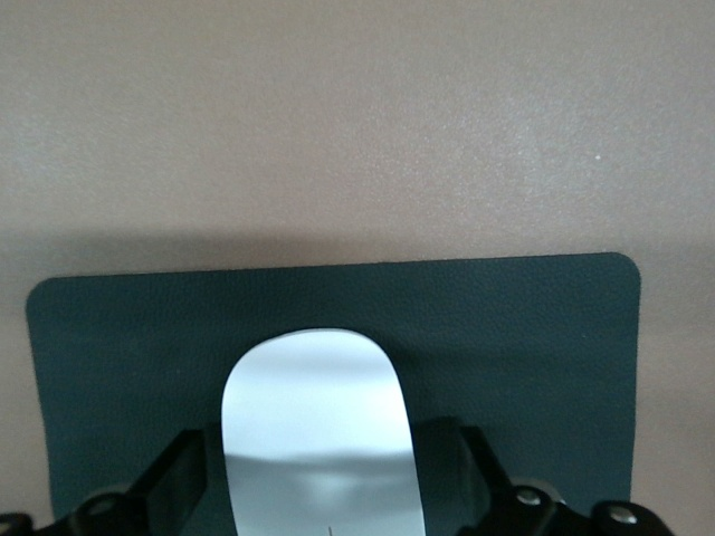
As the gripper's camera sees it, which way, up or down, to aim at the white mouse at [316, 424]? Tell me briefly.
Direction: up.

